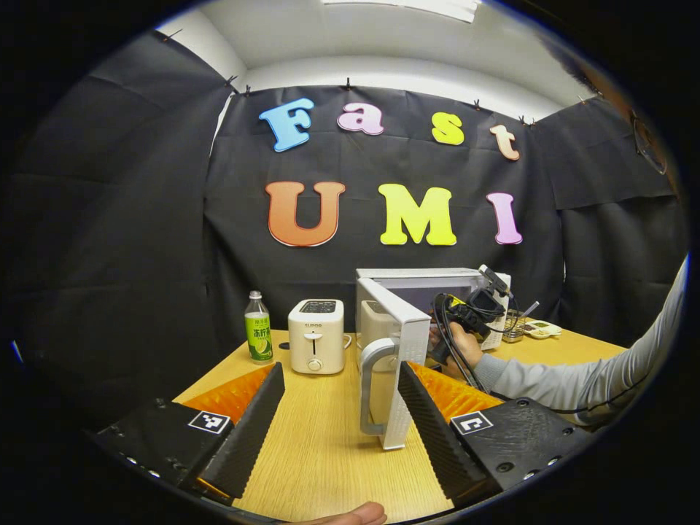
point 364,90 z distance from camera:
0.894 m
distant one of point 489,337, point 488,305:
point 489,337
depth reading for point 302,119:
0.845 m
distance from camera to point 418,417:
0.092 m
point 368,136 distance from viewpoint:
0.905 m
